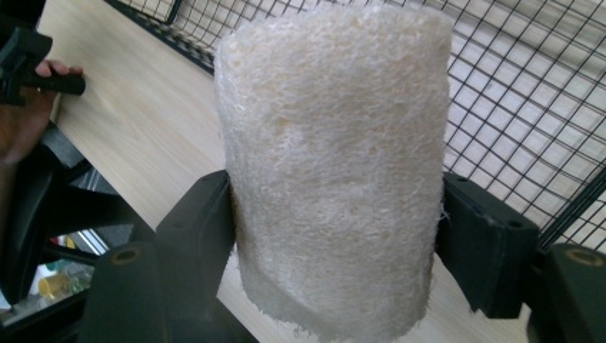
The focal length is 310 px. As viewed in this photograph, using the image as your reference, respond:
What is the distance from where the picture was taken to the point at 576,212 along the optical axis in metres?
0.19

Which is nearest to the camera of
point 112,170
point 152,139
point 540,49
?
point 540,49

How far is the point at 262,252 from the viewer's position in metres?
0.07

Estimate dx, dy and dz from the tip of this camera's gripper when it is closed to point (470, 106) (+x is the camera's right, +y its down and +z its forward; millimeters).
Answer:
(104, -50, 94)

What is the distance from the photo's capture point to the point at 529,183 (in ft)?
0.64

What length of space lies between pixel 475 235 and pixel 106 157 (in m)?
0.40

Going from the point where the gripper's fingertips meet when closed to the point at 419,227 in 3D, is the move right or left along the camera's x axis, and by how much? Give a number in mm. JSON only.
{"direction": "right", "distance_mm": 17}

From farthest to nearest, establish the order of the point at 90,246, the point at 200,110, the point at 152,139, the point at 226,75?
the point at 90,246 > the point at 152,139 > the point at 200,110 > the point at 226,75

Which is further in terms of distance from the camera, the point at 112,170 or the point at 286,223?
the point at 112,170

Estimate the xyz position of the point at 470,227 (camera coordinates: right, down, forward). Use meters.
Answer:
(0.040, 0.013, 0.073)

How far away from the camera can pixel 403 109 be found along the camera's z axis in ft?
0.19

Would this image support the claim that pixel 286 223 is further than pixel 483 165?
No

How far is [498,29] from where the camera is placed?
0.652ft

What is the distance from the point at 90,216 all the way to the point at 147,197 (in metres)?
0.25

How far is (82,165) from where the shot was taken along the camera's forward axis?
133.8 cm

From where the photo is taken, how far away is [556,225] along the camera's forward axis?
0.19m

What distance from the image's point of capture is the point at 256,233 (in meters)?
0.07

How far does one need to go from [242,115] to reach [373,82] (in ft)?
0.08

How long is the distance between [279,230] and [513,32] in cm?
21.4

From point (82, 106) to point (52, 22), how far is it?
124mm

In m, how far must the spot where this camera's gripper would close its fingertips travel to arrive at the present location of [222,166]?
0.20

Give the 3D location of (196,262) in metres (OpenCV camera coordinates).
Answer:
(-0.021, 0.018, 0.060)

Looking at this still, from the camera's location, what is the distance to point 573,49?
0.18m

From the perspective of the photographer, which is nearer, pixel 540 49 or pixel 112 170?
pixel 540 49

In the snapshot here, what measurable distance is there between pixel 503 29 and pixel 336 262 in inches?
8.25

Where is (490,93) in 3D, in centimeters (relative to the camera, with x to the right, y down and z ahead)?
(12.3, -5.1, 20.1)

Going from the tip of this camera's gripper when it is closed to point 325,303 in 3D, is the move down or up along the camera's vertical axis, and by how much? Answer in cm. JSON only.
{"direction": "down", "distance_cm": 2.4}
